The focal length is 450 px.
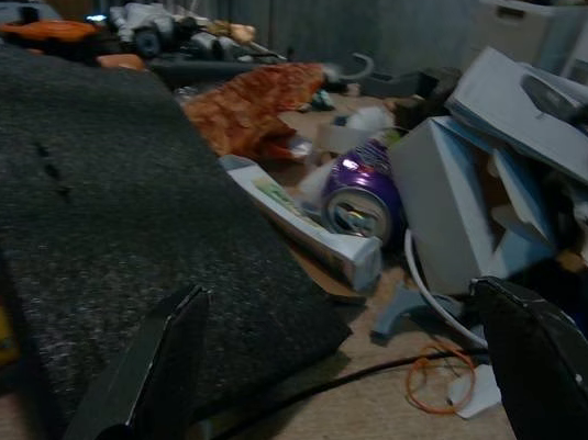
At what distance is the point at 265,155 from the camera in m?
0.398

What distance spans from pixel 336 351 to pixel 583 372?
0.594 feet

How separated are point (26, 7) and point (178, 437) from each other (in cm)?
53.1

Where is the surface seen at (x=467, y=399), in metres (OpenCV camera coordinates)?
(0.087, 0.091, 0.221)

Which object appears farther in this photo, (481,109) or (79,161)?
(481,109)

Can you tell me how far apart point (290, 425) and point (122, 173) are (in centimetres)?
15.2

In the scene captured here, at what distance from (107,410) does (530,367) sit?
0.073 m

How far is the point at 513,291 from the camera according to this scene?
0.304ft

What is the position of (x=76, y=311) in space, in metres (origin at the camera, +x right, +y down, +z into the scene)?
(-0.080, 0.034, 0.164)

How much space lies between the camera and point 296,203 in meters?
0.312

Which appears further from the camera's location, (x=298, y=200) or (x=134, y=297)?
(x=298, y=200)

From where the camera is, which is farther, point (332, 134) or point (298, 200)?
point (332, 134)

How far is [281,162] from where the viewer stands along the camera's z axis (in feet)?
1.360

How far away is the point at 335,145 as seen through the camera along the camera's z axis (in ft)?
1.312

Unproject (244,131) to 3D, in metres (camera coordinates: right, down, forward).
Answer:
(-0.043, -0.078, 0.394)

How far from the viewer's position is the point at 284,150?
39.1cm

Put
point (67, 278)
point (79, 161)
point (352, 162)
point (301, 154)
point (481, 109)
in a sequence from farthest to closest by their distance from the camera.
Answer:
point (301, 154) → point (352, 162) → point (481, 109) → point (79, 161) → point (67, 278)

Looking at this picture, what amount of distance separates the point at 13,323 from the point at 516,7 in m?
1.474

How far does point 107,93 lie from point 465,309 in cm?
25.4

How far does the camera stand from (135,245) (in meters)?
0.204

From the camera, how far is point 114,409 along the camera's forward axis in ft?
0.217

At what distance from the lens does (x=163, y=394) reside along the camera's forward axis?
0.250 ft

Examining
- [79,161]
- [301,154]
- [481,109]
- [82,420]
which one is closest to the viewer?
[82,420]
